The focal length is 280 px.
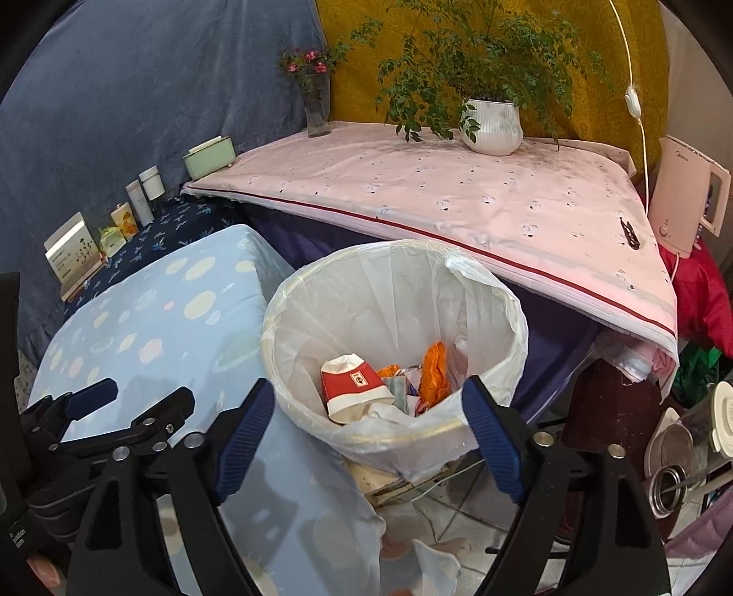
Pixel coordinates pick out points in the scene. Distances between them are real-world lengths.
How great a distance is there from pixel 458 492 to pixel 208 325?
84.2 centimetres

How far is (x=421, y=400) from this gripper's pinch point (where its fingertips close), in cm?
25.2

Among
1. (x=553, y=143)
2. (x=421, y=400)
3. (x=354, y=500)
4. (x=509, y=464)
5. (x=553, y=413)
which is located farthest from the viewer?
(x=553, y=413)

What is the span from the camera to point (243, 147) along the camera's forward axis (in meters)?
1.012

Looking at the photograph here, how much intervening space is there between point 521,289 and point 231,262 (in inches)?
16.08

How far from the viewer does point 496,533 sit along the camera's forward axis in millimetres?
593

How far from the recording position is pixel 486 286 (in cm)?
27.1

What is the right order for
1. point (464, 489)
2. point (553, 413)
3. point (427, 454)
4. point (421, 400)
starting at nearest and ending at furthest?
1. point (427, 454)
2. point (421, 400)
3. point (464, 489)
4. point (553, 413)

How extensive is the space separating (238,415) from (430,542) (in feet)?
2.879

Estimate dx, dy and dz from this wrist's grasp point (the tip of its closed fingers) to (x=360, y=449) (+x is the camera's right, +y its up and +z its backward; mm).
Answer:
(-6, -58, -45)

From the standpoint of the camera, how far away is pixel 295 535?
0.145 m

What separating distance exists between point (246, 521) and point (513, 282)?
33.8 centimetres

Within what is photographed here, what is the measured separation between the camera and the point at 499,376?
0.189m

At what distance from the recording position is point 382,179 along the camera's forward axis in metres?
0.479

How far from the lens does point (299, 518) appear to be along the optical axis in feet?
0.507

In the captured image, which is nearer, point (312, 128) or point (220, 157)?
point (220, 157)

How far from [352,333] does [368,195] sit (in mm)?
211

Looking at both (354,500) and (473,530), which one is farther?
(473,530)

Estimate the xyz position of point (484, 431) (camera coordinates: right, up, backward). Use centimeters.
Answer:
(4.0, -4.3, -8.6)

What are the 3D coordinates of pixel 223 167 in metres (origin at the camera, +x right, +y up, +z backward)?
(-0.540, 0.529, -0.868)

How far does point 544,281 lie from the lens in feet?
0.846

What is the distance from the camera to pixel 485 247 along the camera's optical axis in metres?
0.295

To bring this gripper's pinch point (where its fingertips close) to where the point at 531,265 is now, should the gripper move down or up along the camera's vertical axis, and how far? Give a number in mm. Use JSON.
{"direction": "up", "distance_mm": 83}

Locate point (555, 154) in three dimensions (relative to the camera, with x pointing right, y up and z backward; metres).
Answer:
(0.508, 0.417, -0.562)

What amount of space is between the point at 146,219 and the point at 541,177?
1.271 meters

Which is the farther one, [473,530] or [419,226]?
[473,530]

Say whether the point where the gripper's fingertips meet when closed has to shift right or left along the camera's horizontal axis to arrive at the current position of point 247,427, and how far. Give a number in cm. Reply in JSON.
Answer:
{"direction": "left", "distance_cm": 4.1}
